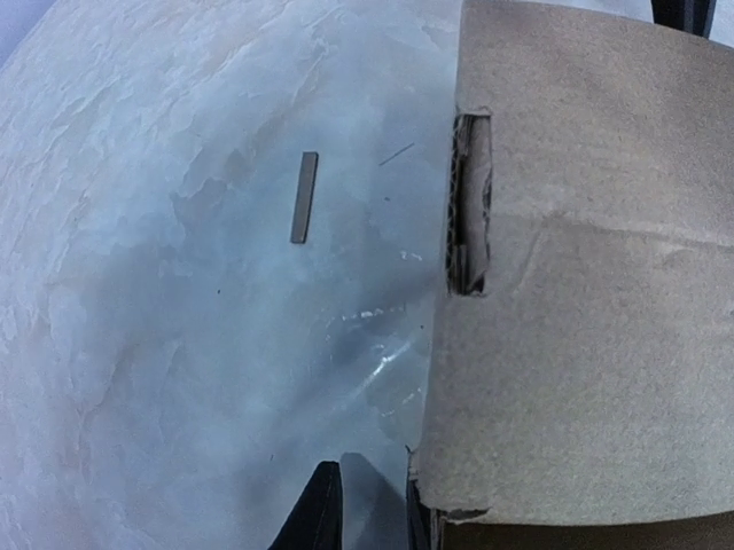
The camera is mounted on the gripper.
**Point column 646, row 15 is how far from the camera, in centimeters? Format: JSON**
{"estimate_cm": 11.3}

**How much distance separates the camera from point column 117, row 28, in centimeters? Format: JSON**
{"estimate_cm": 17.4}

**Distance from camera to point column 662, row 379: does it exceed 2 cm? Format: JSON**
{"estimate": true}

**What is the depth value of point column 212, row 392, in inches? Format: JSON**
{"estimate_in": 4.4}

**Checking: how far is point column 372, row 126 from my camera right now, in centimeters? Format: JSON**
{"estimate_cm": 12.2}

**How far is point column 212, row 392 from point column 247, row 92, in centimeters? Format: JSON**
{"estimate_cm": 10.6}

